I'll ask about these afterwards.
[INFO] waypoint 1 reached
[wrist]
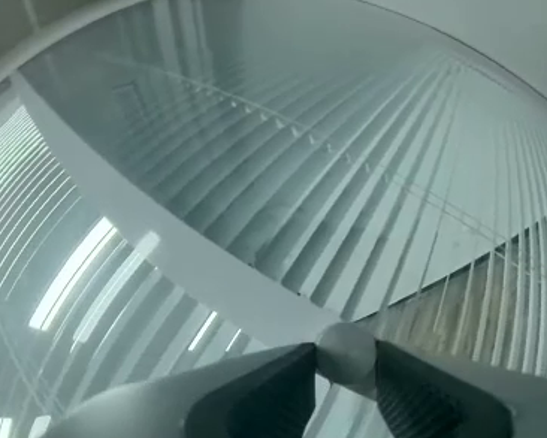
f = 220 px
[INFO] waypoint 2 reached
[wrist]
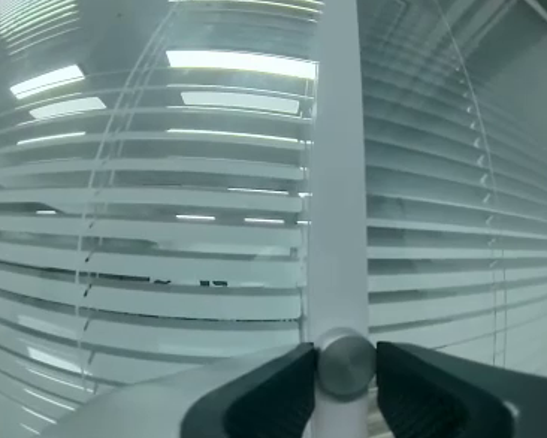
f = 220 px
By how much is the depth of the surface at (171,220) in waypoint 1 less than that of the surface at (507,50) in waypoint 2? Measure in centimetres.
5.8 centimeters
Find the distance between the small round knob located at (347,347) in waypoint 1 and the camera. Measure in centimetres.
9.2 centimeters
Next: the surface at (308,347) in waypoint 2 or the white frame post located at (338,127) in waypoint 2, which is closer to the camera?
the surface at (308,347) in waypoint 2
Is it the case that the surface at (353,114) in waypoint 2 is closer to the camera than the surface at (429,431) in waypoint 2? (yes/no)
no
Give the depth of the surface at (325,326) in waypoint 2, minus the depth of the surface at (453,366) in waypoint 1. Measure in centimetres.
5.3 centimeters
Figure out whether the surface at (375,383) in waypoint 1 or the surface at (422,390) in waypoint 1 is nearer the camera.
the surface at (422,390) in waypoint 1
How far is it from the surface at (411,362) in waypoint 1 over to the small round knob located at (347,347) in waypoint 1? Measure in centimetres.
3.6 centimeters
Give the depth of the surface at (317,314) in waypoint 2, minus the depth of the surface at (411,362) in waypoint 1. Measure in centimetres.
4.1 centimeters
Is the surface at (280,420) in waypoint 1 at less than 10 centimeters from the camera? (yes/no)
yes
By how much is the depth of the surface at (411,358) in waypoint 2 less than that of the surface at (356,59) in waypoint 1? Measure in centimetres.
26.7 centimeters
